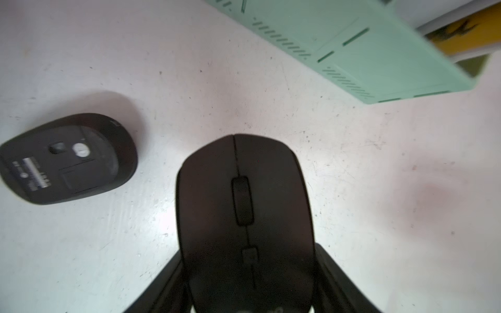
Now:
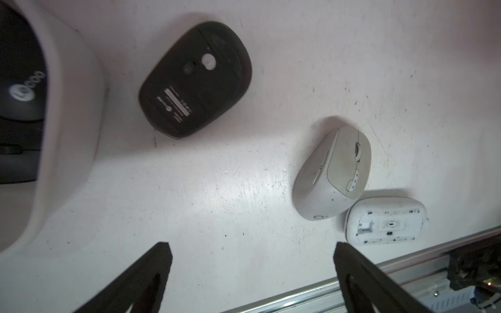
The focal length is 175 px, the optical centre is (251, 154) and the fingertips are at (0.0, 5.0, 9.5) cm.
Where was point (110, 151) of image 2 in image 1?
out of view
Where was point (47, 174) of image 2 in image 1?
out of view
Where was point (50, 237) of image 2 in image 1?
out of view
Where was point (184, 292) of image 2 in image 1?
out of view
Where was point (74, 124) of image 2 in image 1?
out of view
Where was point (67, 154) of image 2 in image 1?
out of view
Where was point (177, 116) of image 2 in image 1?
[32, 185]
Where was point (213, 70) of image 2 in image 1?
[84, 157]
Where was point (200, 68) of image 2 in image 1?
[69, 153]
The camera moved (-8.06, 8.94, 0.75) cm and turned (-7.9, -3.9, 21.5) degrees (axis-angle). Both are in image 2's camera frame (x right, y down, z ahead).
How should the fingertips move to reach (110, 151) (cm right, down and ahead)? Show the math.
In image 1: out of view, so can't triangulate
Depth by eye ≈ 16.1 cm
Right of the camera = (x − centre x) × depth / focal length = (110 − 251) × 16.1 / 175 = -13.0 cm
Down from the camera = (y − centre y) × depth / focal length = (151 − 154) × 16.1 / 175 = -0.3 cm
Offset = (right, down, depth) − fingertips = (-13.0, -0.3, 16.1) − (0.0, 5.0, 9.5) = (-13.0, -5.3, 6.6) cm
Between the fingers? no
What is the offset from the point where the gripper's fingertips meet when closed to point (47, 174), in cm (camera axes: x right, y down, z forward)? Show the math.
In image 1: out of view, so can't triangulate
Depth by eye ≈ 9.8 cm
Right of the camera = (x − centre x) × depth / focal length = (47 − 251) × 9.8 / 175 = -11.4 cm
Down from the camera = (y − centre y) × depth / focal length = (174 − 154) × 9.8 / 175 = 1.1 cm
Offset = (right, down, depth) − fingertips = (-11.4, 1.1, 9.8) − (0.0, 5.0, 9.5) = (-11.4, -3.9, 0.3) cm
Between the fingers? no
